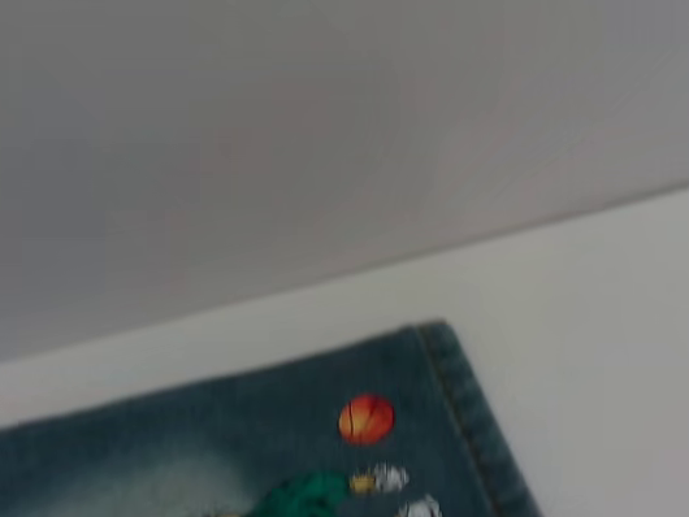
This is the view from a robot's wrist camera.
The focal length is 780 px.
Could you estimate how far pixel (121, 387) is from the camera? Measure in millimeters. 456 mm
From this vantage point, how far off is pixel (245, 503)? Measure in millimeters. 363 mm
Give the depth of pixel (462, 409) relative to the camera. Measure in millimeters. 374 mm
